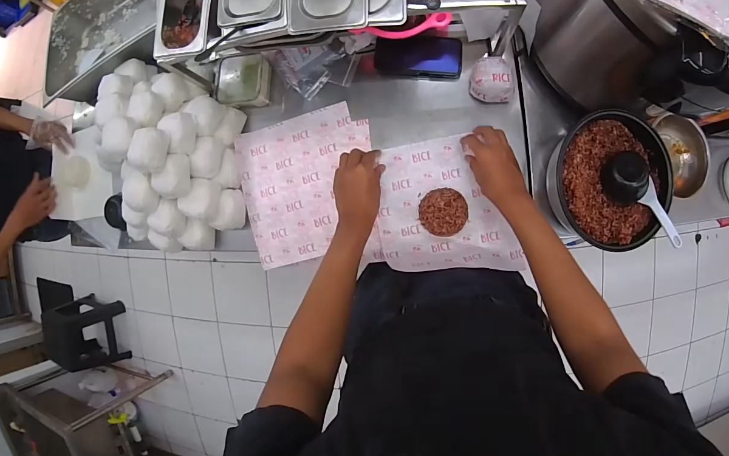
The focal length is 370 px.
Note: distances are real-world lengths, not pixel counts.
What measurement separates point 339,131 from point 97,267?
2020 millimetres

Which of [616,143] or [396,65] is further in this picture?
[396,65]

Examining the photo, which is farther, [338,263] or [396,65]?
[396,65]

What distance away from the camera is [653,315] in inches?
53.20

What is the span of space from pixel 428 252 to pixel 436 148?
19.2 cm

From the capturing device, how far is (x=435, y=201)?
2.067ft

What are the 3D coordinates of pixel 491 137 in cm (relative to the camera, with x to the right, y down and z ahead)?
(20.8, -14.6, 57.5)

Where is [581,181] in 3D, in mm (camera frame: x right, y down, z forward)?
(352, -70, 531)

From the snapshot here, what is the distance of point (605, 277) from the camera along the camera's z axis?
4.576 ft

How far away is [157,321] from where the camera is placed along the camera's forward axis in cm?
178.5

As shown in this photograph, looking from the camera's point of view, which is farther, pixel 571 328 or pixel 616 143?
pixel 616 143

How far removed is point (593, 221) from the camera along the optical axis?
0.54 meters

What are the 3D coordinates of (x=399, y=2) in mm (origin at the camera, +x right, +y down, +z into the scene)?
(41, -293, 422)

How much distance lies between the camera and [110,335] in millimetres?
1787

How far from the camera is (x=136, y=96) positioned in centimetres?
62.1

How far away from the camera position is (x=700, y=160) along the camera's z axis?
532 mm

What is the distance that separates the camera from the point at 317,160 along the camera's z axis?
2.314ft

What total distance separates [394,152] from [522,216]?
0.27 meters

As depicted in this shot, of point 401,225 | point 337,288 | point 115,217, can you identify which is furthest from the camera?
point 115,217

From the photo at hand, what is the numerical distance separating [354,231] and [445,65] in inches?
16.23

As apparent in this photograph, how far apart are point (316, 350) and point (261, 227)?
351 mm

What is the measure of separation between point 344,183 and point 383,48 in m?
0.31

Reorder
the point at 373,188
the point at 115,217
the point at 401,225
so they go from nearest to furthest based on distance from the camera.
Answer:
the point at 373,188 → the point at 401,225 → the point at 115,217
